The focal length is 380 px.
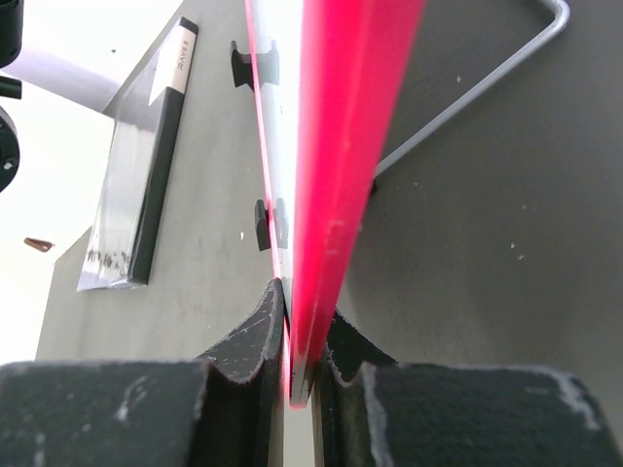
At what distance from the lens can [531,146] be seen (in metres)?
0.145

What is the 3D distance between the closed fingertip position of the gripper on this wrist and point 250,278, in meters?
0.113

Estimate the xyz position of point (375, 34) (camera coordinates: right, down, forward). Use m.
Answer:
(0.007, -0.022, 0.042)

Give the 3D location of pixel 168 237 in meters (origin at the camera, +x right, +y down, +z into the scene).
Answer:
(-0.137, 0.001, 0.366)

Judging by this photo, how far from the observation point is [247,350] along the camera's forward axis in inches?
3.22

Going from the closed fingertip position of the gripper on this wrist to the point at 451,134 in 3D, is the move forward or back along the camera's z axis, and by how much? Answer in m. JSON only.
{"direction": "forward", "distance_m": 0.023}

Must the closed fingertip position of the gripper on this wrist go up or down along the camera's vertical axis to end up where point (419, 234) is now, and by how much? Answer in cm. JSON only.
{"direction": "up", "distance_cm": 2.1}

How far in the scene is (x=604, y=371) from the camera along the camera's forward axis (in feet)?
0.376

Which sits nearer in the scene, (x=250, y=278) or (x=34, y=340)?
(x=250, y=278)

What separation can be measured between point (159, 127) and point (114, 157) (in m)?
0.184

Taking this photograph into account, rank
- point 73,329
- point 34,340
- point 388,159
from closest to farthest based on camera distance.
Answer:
1. point 388,159
2. point 73,329
3. point 34,340

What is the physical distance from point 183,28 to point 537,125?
416mm

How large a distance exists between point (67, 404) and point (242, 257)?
0.237 meters

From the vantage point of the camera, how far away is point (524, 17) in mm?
159

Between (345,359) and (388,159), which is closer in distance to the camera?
(345,359)

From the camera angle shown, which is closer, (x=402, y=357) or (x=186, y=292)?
(x=402, y=357)

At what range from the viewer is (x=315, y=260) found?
6.5cm

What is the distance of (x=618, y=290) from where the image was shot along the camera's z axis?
0.383ft

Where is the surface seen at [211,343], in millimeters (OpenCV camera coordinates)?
(-71, 76, 270)

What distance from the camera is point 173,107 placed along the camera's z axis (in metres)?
0.413

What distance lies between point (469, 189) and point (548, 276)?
4.7cm

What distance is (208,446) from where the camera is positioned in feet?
0.102

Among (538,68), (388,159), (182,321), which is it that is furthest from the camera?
(182,321)

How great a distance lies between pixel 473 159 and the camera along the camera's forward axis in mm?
161

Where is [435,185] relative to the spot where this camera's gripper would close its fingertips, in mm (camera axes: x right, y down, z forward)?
(60, -43, 23)

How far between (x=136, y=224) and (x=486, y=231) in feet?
1.120

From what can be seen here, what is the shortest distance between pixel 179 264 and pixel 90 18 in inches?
18.03
